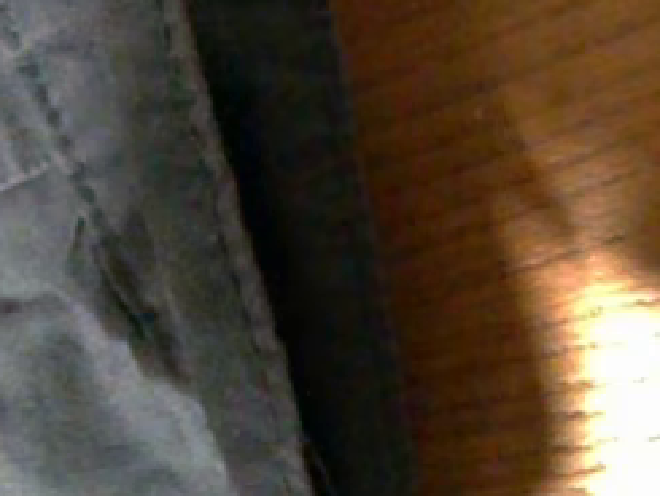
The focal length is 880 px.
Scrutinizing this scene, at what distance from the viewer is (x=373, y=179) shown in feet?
0.373

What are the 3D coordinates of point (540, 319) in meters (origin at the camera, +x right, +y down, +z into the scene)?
(0.026, 0.009, 0.106)

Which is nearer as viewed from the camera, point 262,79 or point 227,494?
point 262,79

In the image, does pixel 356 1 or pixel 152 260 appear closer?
pixel 356 1

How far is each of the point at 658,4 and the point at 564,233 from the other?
0.092 ft

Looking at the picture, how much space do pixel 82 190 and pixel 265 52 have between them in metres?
0.040

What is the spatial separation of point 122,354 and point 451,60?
7.1 cm

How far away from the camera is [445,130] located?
4.19 inches

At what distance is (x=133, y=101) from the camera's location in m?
0.126

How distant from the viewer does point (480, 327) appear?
4.35 inches

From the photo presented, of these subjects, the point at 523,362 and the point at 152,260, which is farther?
the point at 152,260

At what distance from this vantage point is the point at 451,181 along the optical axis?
0.108 m

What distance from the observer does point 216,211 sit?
11.9 centimetres

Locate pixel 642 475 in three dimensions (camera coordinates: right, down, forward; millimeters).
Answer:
(38, 27, 104)

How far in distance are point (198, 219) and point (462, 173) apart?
0.122 ft

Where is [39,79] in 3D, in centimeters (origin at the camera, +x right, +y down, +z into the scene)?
(-4.4, -2.6, 13.6)

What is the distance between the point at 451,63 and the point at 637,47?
0.88 inches

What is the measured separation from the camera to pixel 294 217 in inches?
4.67

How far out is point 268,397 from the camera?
12.0cm

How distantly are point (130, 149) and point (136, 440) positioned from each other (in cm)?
4.7

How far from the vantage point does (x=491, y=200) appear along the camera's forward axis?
0.106m
